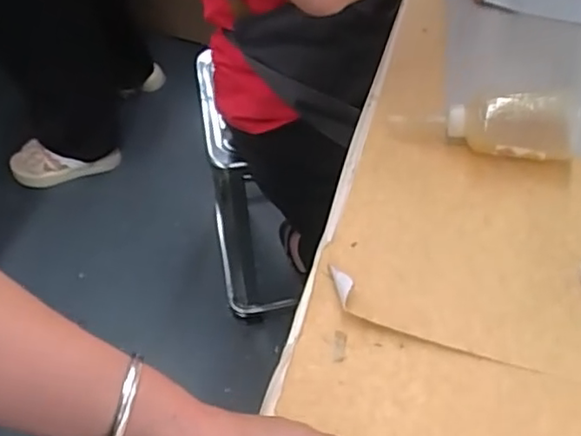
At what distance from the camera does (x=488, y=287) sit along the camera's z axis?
1.654 ft

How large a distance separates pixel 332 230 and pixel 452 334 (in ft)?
0.447

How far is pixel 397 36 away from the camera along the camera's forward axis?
67.4 cm

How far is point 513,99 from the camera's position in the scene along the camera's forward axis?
0.549 meters

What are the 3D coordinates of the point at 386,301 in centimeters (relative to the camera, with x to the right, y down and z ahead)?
(7.7, 6.7, 49.6)

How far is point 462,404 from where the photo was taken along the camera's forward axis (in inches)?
17.85

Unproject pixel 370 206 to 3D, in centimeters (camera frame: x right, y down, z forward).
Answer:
(7.1, -1.0, 55.4)

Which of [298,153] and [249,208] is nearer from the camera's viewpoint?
[298,153]

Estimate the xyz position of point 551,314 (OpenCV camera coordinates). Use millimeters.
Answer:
(210, 78, 490)

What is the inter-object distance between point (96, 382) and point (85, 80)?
4.900ft

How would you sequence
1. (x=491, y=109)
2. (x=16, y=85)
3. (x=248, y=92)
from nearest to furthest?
(x=491, y=109), (x=248, y=92), (x=16, y=85)

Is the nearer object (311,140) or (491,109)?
(491,109)

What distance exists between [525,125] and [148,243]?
46.63 inches

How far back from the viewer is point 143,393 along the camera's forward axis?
0.352 meters

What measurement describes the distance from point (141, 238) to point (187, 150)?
250 millimetres

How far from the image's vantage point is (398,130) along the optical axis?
59.1 centimetres

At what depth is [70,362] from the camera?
34.6 centimetres

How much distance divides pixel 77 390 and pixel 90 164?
4.363 ft

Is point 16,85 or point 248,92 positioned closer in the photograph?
point 248,92

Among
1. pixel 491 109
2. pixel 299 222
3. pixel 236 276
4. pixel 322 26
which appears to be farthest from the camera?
pixel 236 276

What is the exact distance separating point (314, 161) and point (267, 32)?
181mm

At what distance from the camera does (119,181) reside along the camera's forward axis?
1684 millimetres

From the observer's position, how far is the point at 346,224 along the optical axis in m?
0.545
